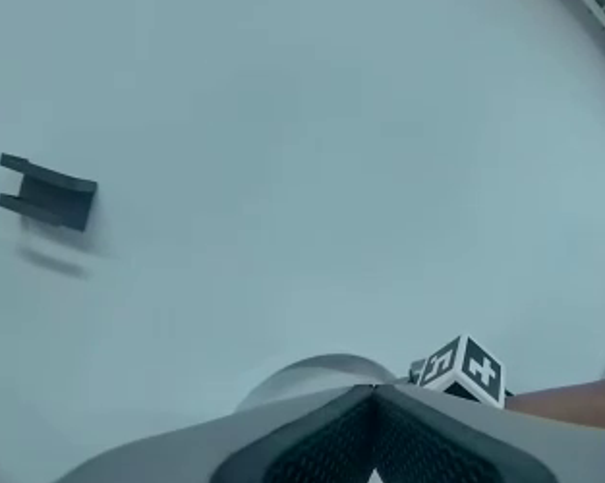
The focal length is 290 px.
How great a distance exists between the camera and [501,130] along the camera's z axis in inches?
27.36

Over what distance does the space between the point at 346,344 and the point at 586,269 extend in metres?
1.09

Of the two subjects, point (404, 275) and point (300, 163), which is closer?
point (300, 163)

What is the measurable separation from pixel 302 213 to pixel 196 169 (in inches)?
8.78

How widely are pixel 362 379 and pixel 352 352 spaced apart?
69mm

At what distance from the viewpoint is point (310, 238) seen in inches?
23.78

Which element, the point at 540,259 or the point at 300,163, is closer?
the point at 300,163

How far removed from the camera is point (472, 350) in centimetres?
24.3

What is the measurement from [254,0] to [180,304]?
2.111ft

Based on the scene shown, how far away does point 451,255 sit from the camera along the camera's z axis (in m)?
0.68

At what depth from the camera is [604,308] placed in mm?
927

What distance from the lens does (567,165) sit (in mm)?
779

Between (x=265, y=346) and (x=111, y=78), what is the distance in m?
0.62

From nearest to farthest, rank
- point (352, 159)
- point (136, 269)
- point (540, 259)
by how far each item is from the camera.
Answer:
point (136, 269)
point (352, 159)
point (540, 259)

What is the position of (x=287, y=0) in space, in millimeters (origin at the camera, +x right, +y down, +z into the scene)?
(-56, -528, 548)

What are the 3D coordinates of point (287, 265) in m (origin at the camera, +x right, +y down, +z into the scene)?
(-0.032, 0.049, 0.599)

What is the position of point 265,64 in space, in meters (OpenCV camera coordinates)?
(-0.086, -0.360, 0.555)

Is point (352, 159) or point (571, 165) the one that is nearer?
point (352, 159)

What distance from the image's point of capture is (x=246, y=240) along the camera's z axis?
57.9cm

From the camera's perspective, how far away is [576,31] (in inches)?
30.13

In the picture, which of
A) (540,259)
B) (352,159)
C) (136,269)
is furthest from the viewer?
(540,259)

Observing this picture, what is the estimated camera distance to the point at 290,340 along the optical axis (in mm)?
610

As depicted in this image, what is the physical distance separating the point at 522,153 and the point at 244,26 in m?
0.84
